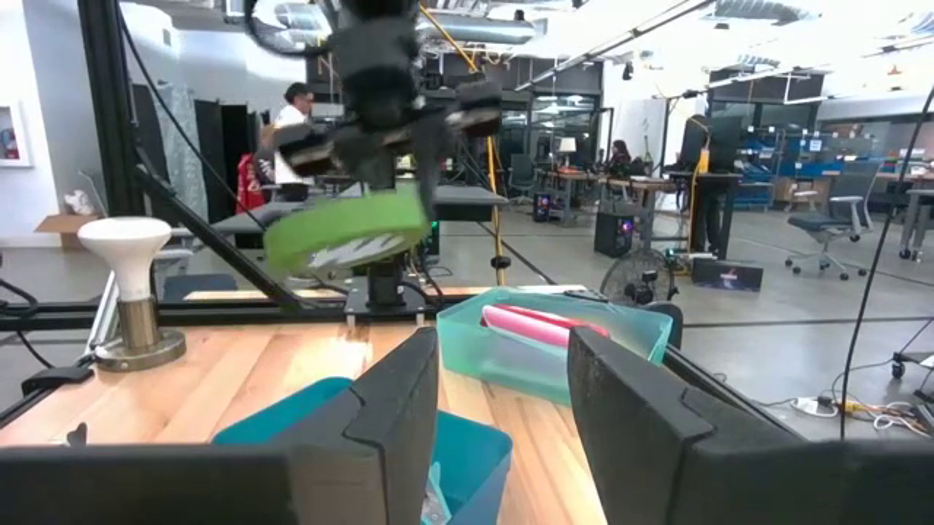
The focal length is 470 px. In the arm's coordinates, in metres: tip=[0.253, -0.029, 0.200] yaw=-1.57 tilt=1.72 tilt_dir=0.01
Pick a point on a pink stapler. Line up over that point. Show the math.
Pink stapler: pixel (533, 324)
Going straight down, the gripper lands: below the picture
Gap right in the picture ≈ 0.075 m
Gap up in the picture ≈ 0.417 m
Picture right, in the arm's axes = (cos(yaw), sin(yaw)) = (cos(-1.57), sin(-1.57)) = (0.001, -1.000)
Picture up, in the arm's axes = (-sin(yaw), cos(yaw)) = (1.000, 0.001)
Move = gap right × picture right + gap up × picture up = 0.075 × (0.001, -1.000) + 0.417 × (1.000, 0.001) = (0.417, -0.075) m
Target = tip + move = (0.253, -0.029) + (0.417, -0.075) = (0.670, -0.104) m
Length of the move = √(0.417² + (-0.075)²) = 0.424 m
Lined up before moving (within 0.02 m)? 0.424 ≥ 0.02, so no
